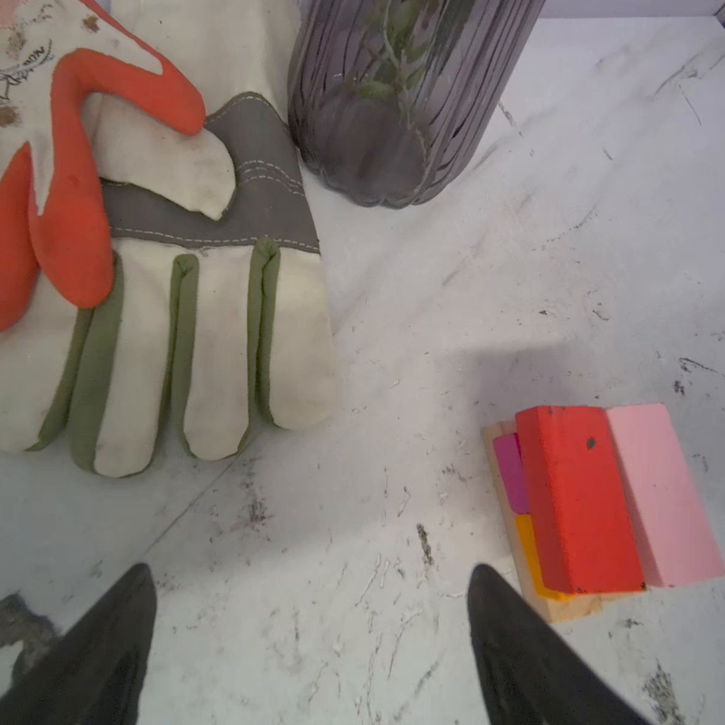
Scanning the photo from its right edge to its left, does the centre come before or after the red block at (586, 542)?
Answer:
After
Suppose the planner flips the frame vertically. Which side, right or left, holds the pink block at (678, 552)?
Answer:
Right
